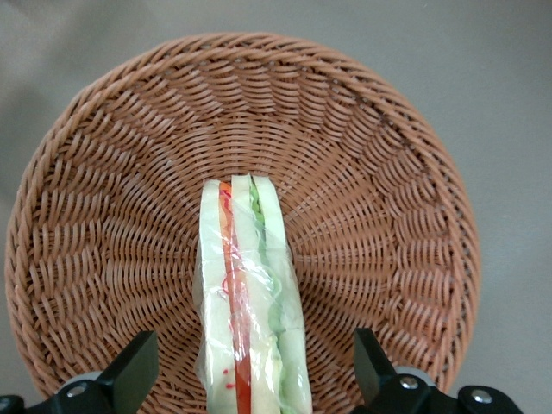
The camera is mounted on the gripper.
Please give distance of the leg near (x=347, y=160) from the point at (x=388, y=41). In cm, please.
not in frame
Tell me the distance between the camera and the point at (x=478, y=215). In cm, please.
25.9
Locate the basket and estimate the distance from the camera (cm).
(x=113, y=172), 24.8 centimetres
